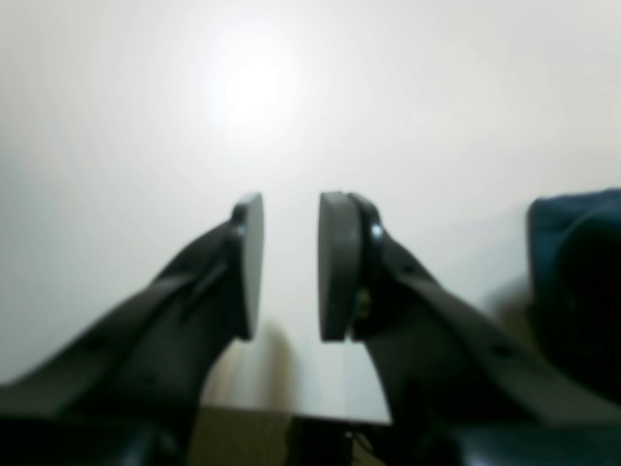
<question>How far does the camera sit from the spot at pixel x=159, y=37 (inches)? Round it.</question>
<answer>Approx. 7 in</answer>
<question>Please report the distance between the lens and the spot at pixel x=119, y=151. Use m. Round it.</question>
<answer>Approx. 0.17 m</answer>
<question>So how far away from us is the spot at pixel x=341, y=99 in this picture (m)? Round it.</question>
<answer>Approx. 0.20 m</answer>
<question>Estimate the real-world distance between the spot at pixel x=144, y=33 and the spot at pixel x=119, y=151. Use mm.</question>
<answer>Approx. 65 mm</answer>
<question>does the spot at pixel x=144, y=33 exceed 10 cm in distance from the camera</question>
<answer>Yes</answer>
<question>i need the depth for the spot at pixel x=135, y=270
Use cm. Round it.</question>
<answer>Approx. 16 cm</answer>
